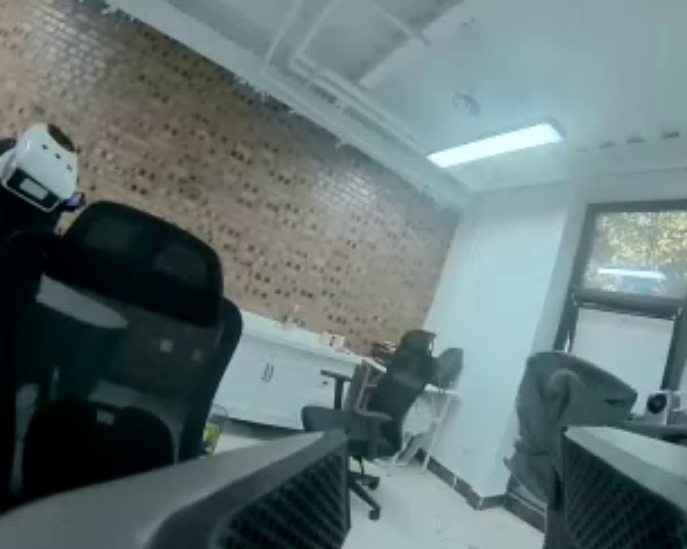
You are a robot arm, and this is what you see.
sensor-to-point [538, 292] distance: 2.30 m
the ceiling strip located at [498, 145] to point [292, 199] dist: 1.68 m
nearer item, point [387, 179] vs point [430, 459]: point [430, 459]
